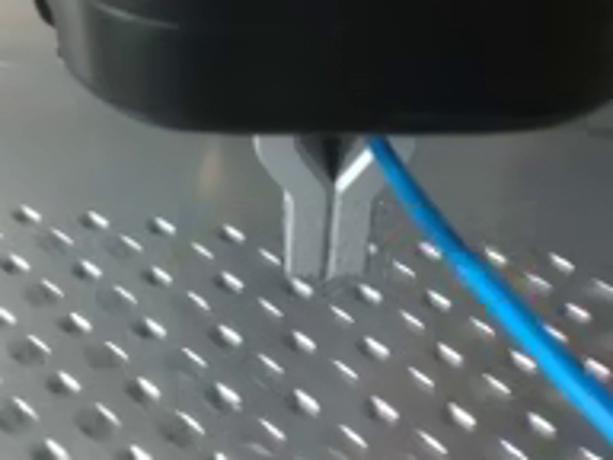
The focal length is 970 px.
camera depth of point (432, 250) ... 29.7 cm
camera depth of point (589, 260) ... 30.2 cm
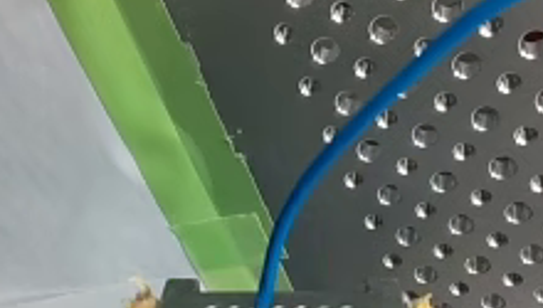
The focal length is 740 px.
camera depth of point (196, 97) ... 26.6 cm
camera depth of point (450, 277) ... 28.5 cm
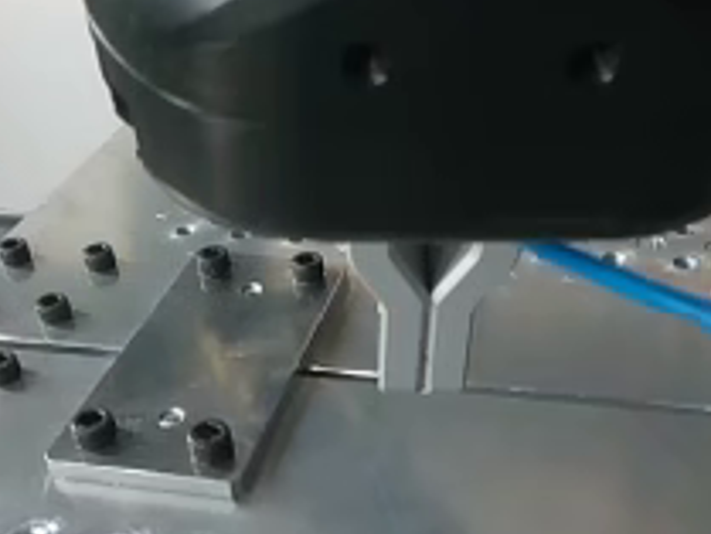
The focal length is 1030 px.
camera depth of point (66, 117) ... 167.5 cm
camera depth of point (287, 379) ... 26.5 cm
